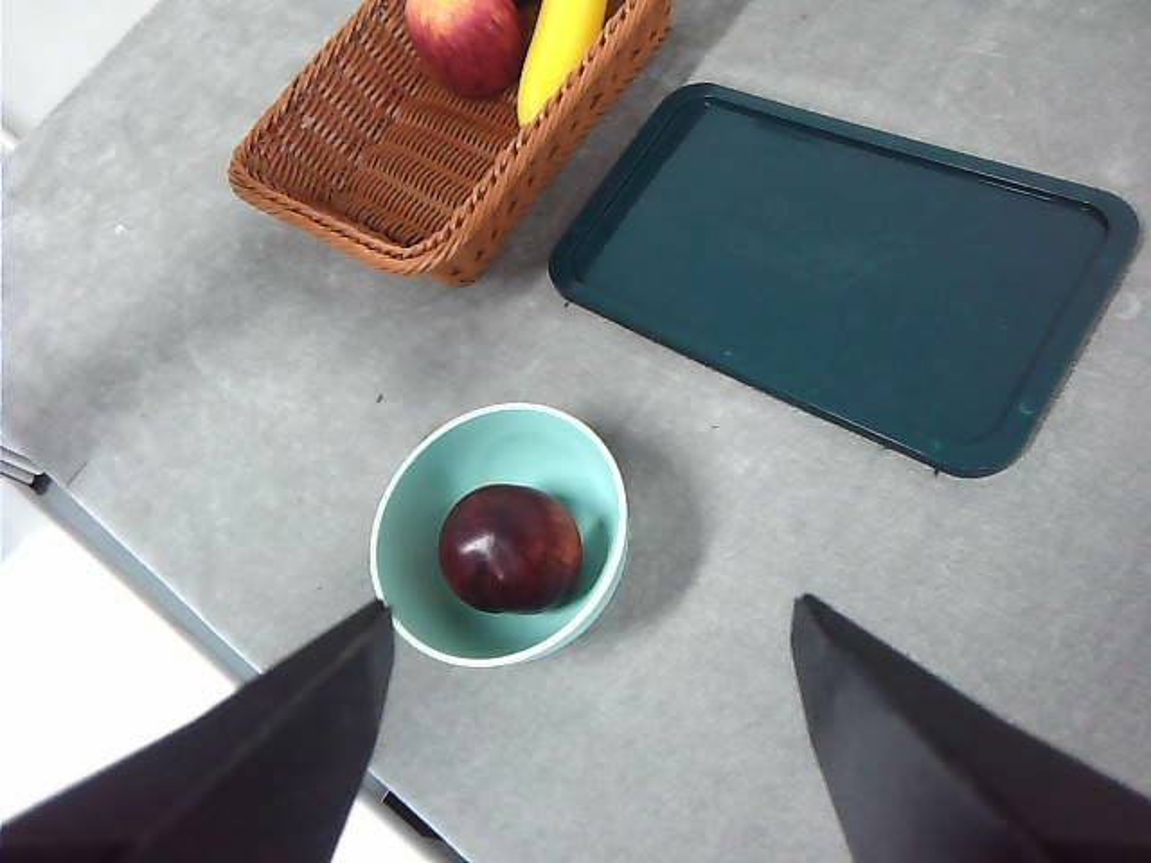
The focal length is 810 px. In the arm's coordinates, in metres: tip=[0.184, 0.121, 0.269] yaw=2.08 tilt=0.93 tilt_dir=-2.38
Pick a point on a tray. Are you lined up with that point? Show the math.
Tray: pixel (846, 270)
Spot straight below the gripper: (781, 793)
Offset right in the picture: about 0.061 m
Offset up in the picture: about 0.243 m
Picture right, in the arm's axes = (cos(yaw), sin(yaw)) = (cos(2.08), sin(2.08)) = (-0.487, 0.873)
Picture up, in the arm's axes = (-sin(yaw), cos(yaw)) = (-0.873, -0.487)
Move = offset right * picture right + offset up * picture up = 0.061 * (-0.487, 0.873) + 0.243 * (-0.873, -0.487) = (-0.242, -0.065) m
New position = tip + move = (0.184, 0.121) + (-0.242, -0.065) = (-0.058, 0.056) m
Length of the move = sqrt((-0.242)^2 + (-0.065)^2) = 0.251 m
Lined up (within 0.02 m)? 0.251 >= 0.02, so no
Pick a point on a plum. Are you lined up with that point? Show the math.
Plum: pixel (513, 549)
Spot straight below the gripper: (781, 793)
Offset right in the picture: about -0.095 m
Offset up in the picture: about 0.091 m
Picture right, in the arm's axes = (cos(yaw), sin(yaw)) = (cos(2.08), sin(2.08)) = (-0.487, 0.873)
Picture up, in the arm's axes = (-sin(yaw), cos(yaw)) = (-0.873, -0.487)
Move = offset right * picture right + offset up * picture up = -0.095 * (-0.487, 0.873) + 0.091 * (-0.873, -0.487) = (-0.033, -0.127) m
New position = tip + move = (0.184, 0.121) + (-0.033, -0.127) = (0.151, -0.006) m
Length of the move = sqrt((-0.033)^2 + (-0.127)^2) = 0.131 m
Lined up (within 0.02 m)? 0.131 >= 0.02, so no
